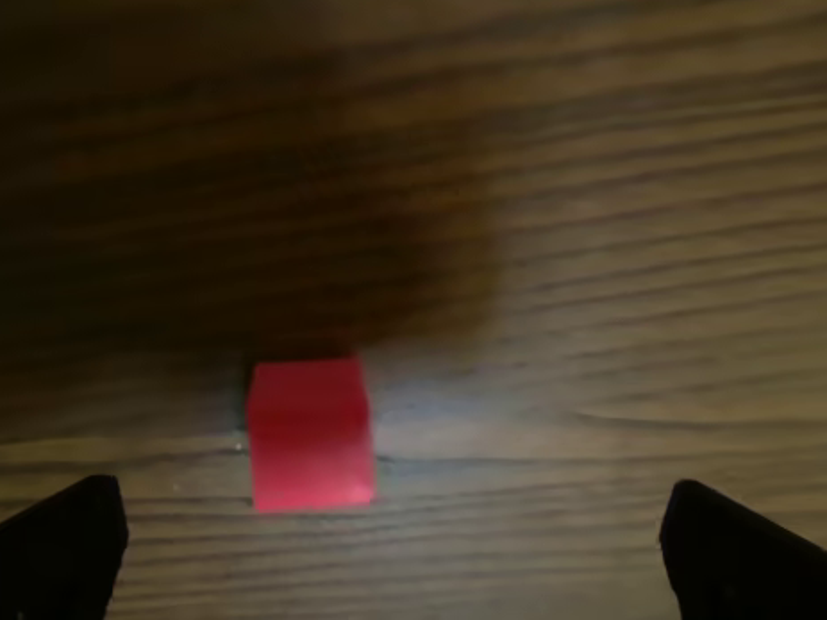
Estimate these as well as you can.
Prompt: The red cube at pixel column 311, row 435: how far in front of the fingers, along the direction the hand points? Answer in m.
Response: ~0.024 meters

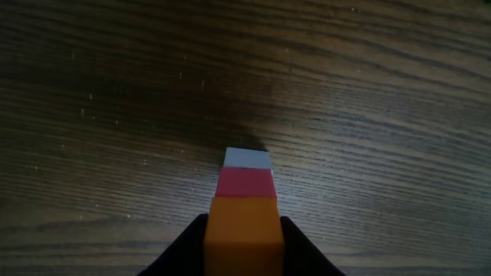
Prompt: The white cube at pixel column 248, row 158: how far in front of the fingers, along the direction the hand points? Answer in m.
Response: ~0.049 meters

